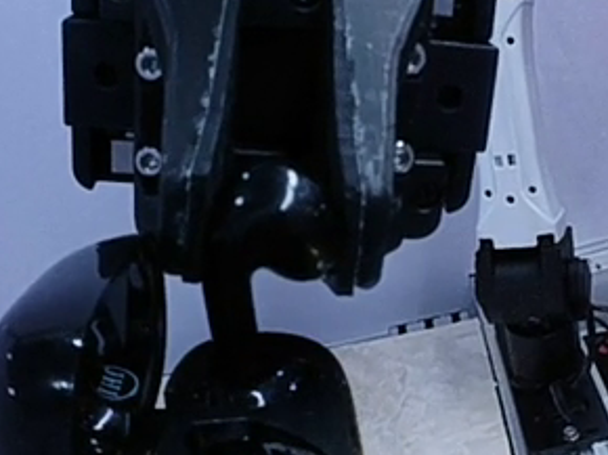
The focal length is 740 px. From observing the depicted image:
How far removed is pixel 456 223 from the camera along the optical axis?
2.653 ft

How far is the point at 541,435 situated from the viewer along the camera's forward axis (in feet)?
1.811

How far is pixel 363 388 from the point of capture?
0.693m

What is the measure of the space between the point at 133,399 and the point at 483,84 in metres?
0.117

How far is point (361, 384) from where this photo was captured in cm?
70.2

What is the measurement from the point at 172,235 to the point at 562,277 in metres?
0.503

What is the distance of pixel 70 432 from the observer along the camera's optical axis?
78 millimetres

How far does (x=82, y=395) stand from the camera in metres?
0.080

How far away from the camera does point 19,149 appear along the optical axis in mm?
799

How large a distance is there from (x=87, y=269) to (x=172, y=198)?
0.048 feet

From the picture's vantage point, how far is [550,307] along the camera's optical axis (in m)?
0.557

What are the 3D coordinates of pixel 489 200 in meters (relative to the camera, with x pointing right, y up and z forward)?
(0.136, 0.018, 0.534)

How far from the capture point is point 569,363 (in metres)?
0.585

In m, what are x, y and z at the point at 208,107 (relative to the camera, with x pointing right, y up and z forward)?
(-0.013, 0.017, 0.103)

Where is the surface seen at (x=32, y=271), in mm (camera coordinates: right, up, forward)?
(-329, -58, 862)
